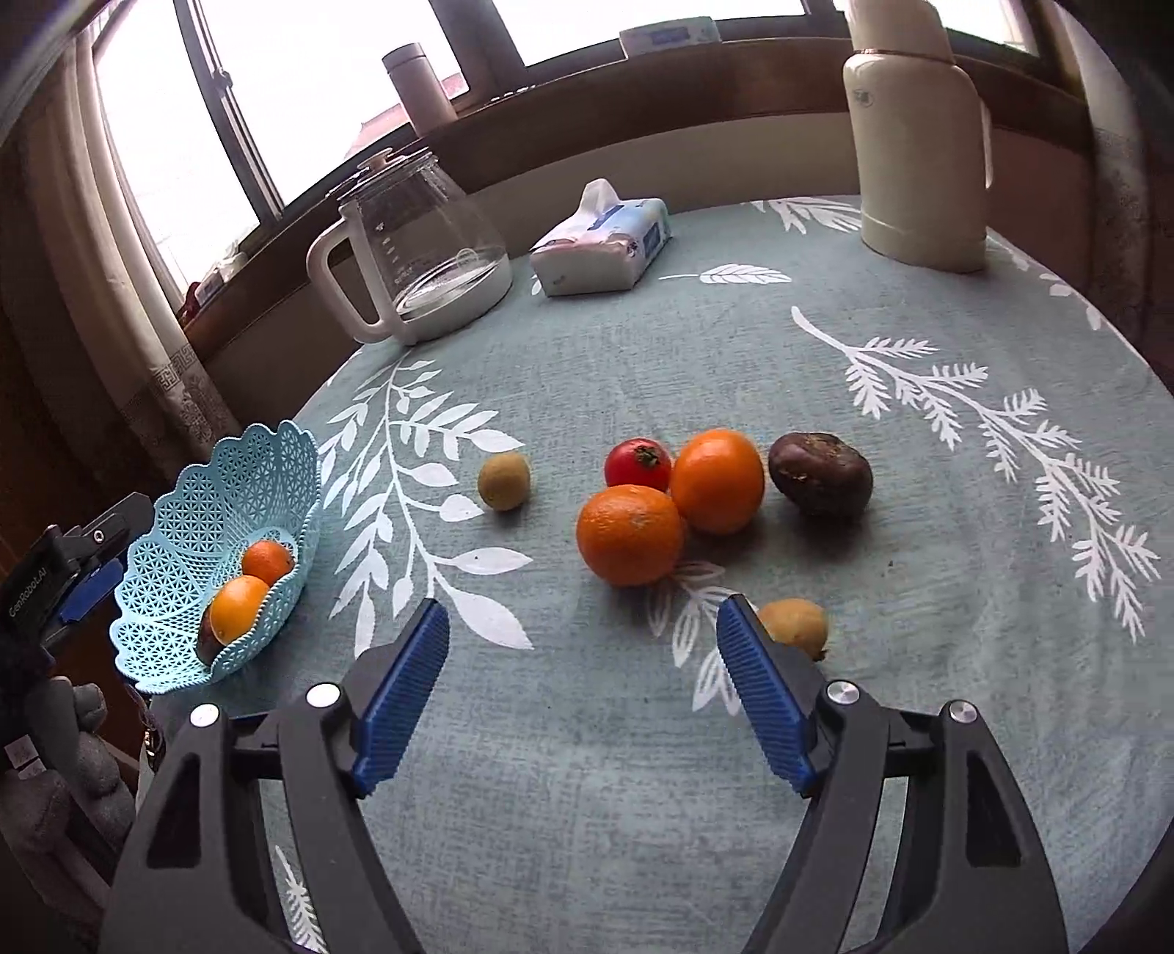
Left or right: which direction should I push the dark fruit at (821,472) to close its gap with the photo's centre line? Left
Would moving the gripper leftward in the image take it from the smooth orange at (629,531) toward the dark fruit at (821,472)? No
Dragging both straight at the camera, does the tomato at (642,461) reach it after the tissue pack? No
